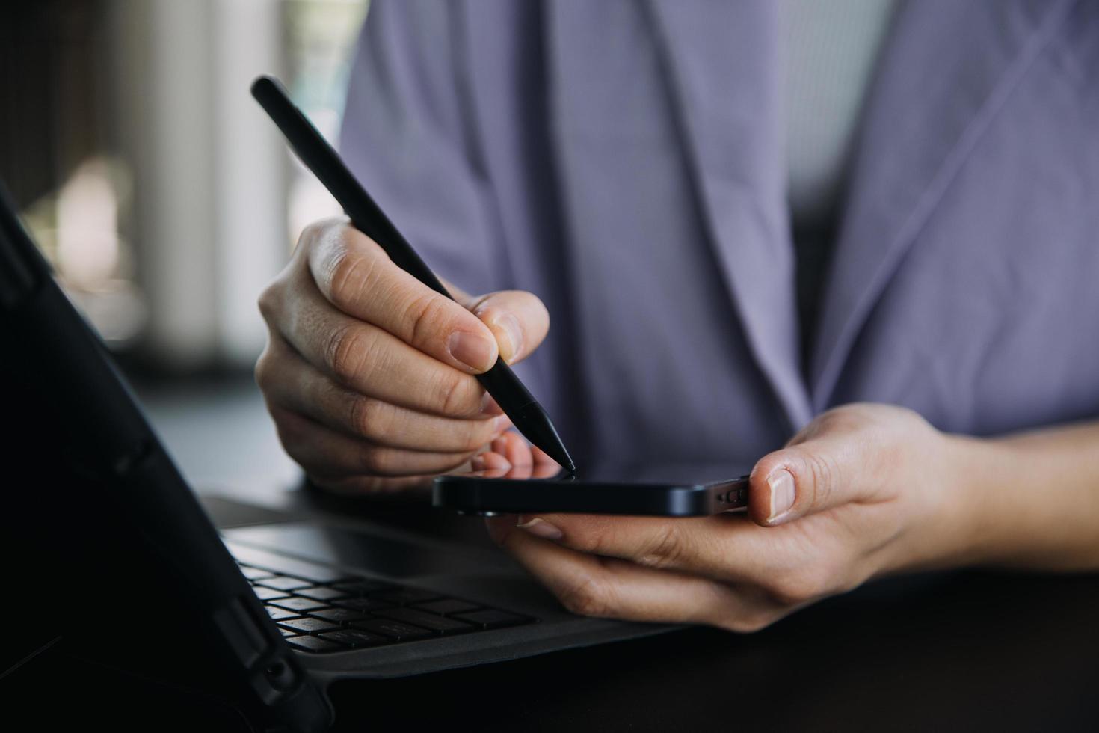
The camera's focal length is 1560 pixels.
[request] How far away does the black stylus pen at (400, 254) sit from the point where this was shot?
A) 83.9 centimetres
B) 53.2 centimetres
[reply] B
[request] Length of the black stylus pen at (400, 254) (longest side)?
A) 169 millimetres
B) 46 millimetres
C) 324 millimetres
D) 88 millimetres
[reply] A
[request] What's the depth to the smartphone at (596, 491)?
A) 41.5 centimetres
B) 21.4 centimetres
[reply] A
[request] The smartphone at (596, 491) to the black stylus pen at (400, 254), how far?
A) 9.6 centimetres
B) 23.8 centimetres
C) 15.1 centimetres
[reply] C
